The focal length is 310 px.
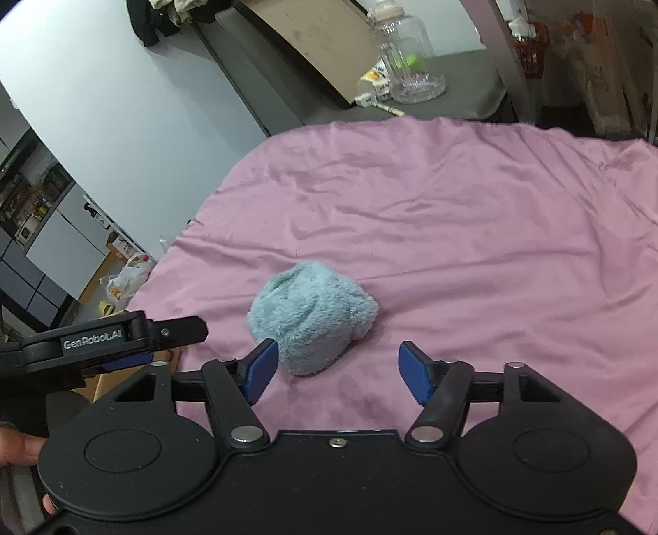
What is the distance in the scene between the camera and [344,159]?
0.433 m

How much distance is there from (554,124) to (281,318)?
751 millimetres

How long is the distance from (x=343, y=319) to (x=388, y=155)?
0.268m

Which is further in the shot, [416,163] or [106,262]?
[106,262]

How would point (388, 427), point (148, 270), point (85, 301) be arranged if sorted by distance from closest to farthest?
point (388, 427), point (148, 270), point (85, 301)

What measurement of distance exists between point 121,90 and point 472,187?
4.980 ft

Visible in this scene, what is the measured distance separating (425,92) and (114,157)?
1.327m

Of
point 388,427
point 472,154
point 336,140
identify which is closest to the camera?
point 388,427

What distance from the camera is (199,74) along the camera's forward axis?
121.3 cm

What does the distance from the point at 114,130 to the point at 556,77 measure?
165.3 cm

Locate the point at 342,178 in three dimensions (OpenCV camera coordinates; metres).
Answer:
(0.005, -0.127, 0.407)

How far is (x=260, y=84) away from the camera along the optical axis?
4.191 ft

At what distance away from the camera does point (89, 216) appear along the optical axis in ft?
6.093

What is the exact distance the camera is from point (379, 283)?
0.272 metres

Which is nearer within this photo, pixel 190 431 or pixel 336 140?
pixel 190 431

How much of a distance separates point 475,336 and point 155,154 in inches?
60.02

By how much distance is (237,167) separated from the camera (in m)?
0.621

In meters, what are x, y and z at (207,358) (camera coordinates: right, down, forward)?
(-0.152, 0.100, 0.322)

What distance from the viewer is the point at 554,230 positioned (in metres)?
0.220

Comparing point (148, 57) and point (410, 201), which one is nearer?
point (410, 201)

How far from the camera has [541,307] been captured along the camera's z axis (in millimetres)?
193

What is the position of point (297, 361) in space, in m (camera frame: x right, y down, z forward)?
(-0.030, 0.066, 0.219)

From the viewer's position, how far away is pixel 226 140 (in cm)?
146.2
